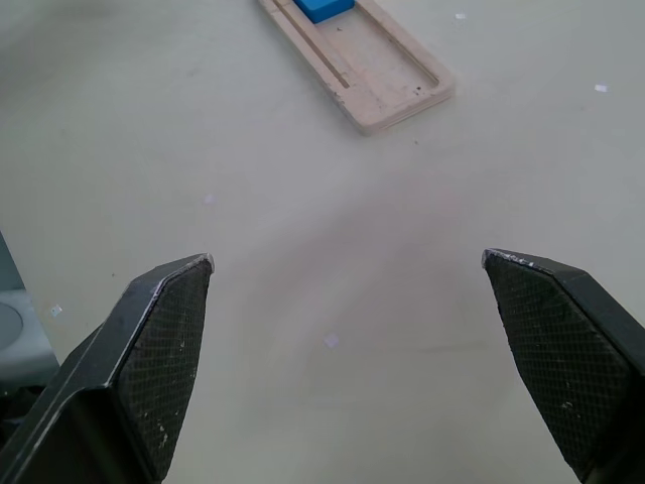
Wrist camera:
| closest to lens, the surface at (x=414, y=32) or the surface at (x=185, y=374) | the surface at (x=185, y=374) |
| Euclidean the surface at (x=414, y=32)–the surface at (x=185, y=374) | 24 cm |
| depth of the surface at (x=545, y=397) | 8 cm |
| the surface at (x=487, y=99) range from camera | 21 cm |
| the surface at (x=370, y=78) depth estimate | 23 cm |
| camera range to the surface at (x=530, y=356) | 8 cm |
